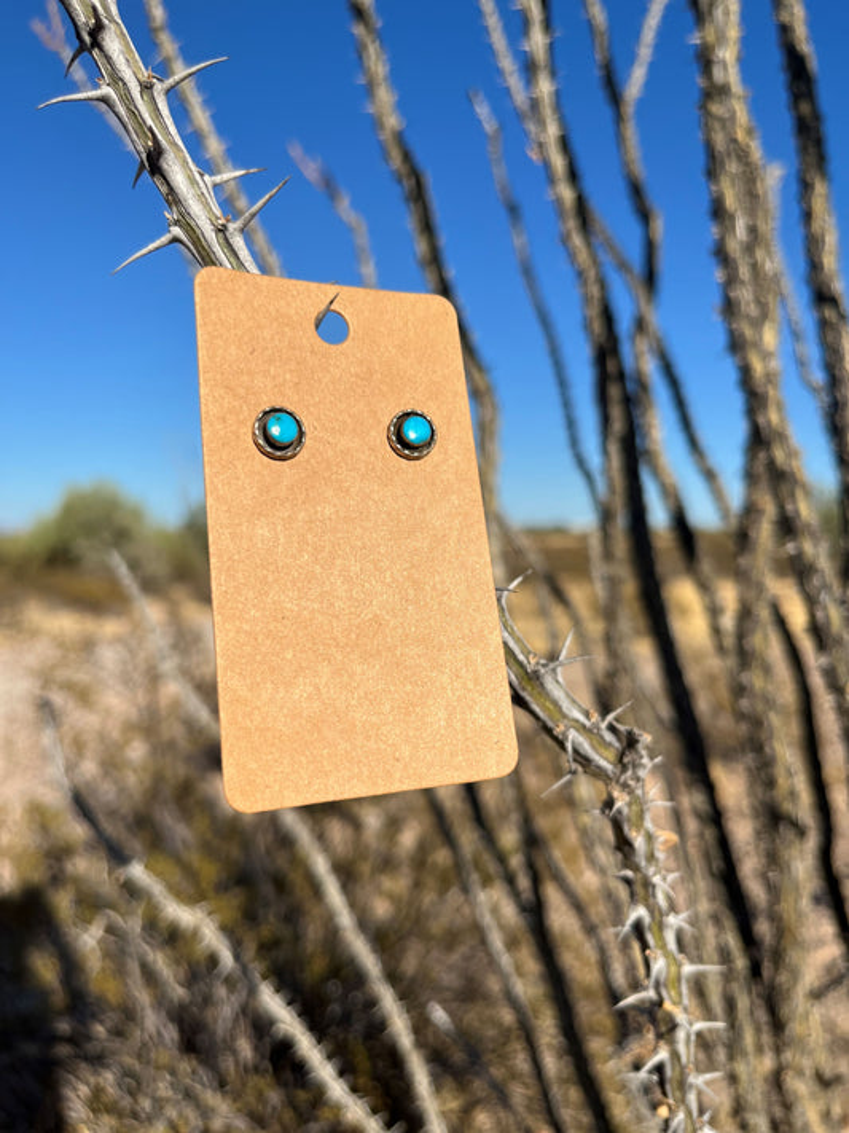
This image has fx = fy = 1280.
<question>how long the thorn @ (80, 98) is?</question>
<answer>13 millimetres.</answer>
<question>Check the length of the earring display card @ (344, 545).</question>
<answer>92 millimetres.</answer>
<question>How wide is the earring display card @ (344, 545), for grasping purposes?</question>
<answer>49 millimetres.</answer>
